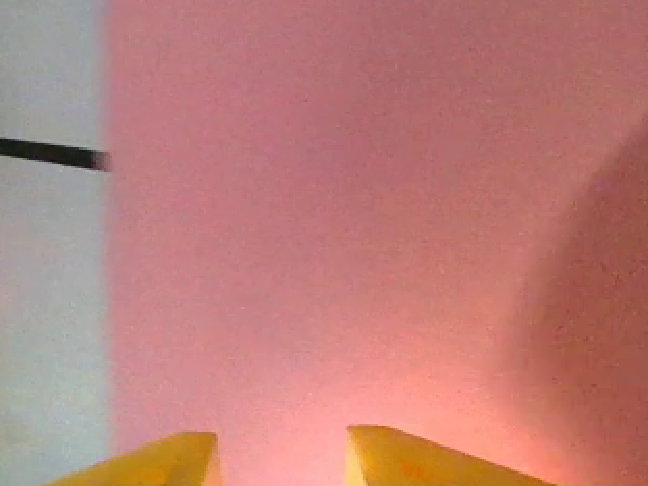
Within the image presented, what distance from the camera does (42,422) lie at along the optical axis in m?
0.190

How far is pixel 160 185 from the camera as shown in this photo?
0.143m

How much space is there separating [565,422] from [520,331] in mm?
12

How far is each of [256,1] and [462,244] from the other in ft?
0.155

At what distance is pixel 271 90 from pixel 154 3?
3.1 centimetres

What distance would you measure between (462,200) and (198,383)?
66mm

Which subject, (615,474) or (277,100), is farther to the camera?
(277,100)

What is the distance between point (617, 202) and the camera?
0.297 feet

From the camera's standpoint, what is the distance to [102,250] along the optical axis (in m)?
0.159

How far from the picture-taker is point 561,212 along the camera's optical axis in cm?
9.5

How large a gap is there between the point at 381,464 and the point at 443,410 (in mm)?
32

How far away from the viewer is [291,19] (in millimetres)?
116

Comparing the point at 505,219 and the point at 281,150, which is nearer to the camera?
the point at 505,219

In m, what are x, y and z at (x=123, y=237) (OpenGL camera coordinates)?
(-0.038, 0.001, -0.154)

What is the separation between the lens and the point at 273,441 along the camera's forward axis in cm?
13.6

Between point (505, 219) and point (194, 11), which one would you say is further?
point (194, 11)

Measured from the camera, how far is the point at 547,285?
0.098 meters

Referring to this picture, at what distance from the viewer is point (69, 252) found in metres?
0.168

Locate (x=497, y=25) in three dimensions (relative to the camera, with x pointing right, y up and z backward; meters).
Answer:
(0.020, 0.025, -0.095)

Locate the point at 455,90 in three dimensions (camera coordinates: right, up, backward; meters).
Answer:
(0.016, 0.019, -0.100)

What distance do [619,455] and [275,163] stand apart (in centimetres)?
6.0
